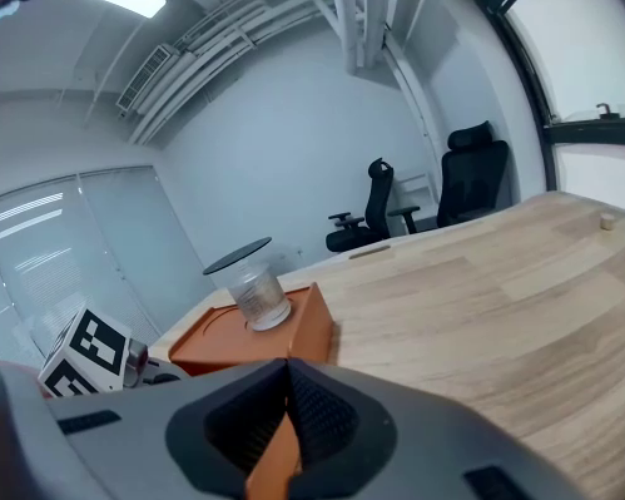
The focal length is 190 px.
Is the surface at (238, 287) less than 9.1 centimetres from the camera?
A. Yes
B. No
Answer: B.
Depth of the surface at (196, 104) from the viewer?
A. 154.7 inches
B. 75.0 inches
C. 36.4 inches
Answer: B.
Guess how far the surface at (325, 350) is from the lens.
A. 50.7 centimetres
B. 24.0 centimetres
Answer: B.
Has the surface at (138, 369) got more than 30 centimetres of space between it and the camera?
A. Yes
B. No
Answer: B.
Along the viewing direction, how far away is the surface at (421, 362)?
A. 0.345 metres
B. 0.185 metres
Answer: B.
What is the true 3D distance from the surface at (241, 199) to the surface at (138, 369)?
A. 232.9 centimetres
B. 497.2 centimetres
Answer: A.
